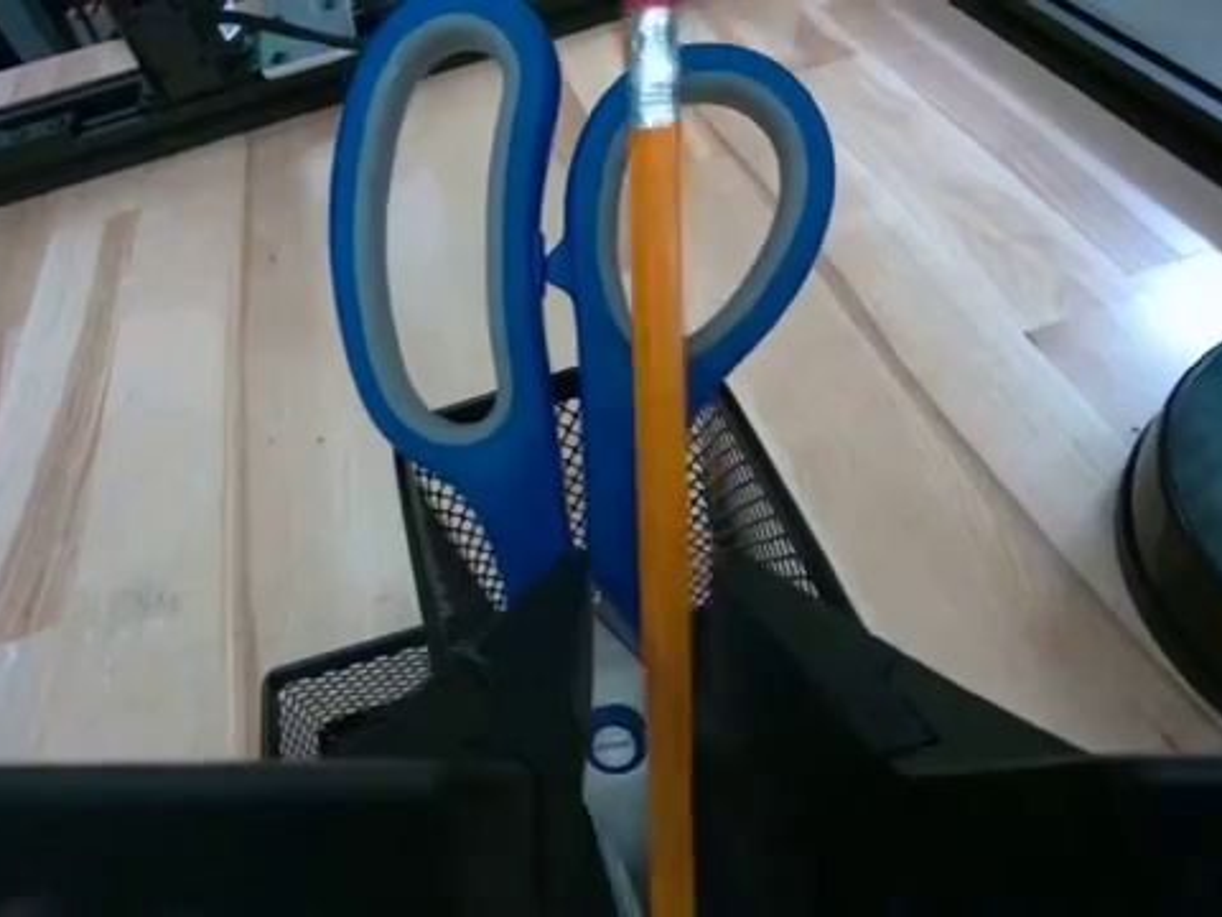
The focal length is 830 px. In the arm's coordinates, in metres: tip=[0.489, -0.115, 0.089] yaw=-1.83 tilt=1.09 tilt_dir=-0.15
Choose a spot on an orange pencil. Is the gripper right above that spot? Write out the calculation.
Orange pencil: pixel (660, 383)
Where the gripper would land: (665, 590)
Offset right in the image ≈ 0.004 m
Offset up in the image ≈ 0.013 m
Image right, in the arm's axes = (cos(yaw), sin(yaw)) = (cos(-1.83), sin(-1.83)) = (-0.256, -0.967)
Image up, in the arm's axes = (-sin(yaw), cos(yaw)) = (0.967, -0.256)
Move = offset right · image right + offset up · image up = 0.004 · (-0.256, -0.967) + 0.013 · (0.967, -0.256) = (0.012, -0.007) m
Target = tip + move = (0.489, -0.115) + (0.012, -0.007) = (0.501, -0.122) m
Length of the move = √(0.012² + (-0.007)²) = 0.014 m
Lined up (within 0.02 m)? 0.014 < 0.02, so yes
